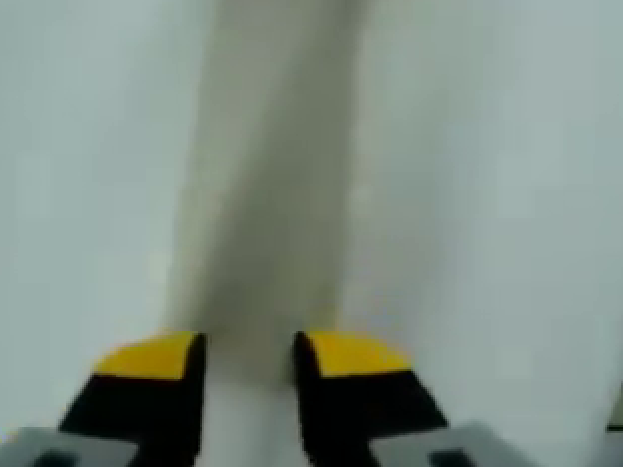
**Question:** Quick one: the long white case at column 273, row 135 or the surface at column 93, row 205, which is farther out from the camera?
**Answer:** the surface at column 93, row 205

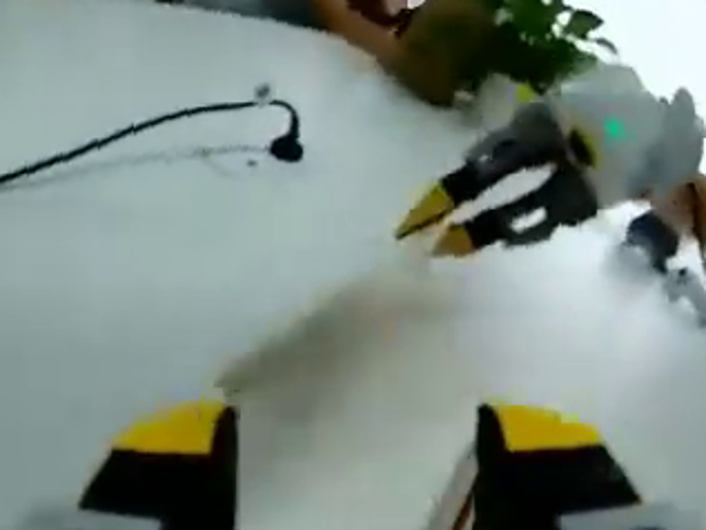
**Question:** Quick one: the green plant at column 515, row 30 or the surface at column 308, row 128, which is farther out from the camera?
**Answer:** the green plant at column 515, row 30

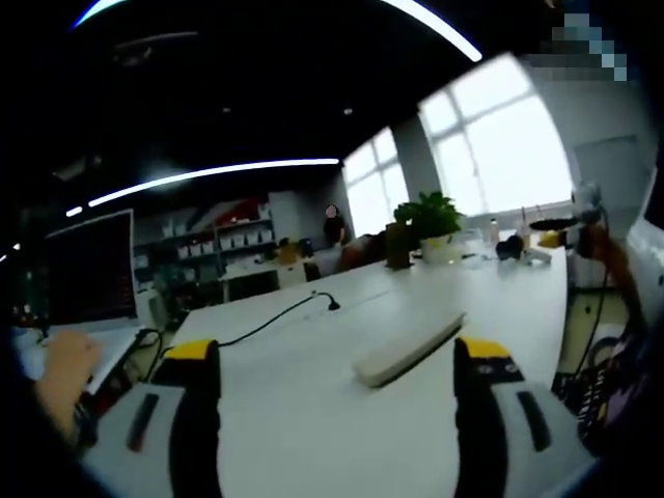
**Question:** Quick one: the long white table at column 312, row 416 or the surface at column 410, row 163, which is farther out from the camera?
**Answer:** the surface at column 410, row 163

